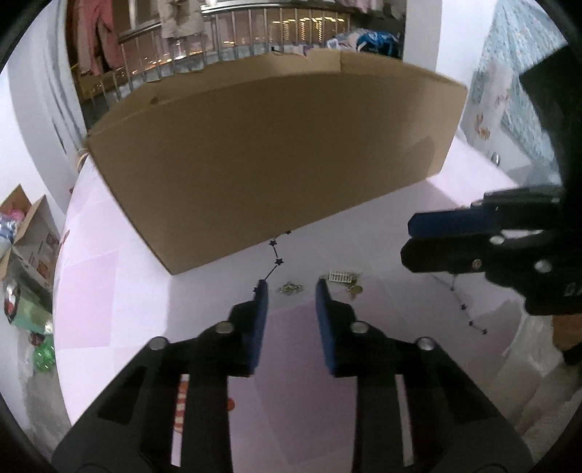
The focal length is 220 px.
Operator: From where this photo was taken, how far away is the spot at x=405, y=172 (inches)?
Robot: 7.1in
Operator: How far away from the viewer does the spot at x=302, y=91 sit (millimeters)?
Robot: 90mm
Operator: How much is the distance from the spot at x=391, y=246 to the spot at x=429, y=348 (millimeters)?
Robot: 103mm
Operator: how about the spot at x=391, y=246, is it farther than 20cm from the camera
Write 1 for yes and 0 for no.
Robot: 0
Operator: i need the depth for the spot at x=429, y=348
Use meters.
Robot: 0.062m
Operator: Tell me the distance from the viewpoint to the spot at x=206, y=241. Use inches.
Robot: 5.4in
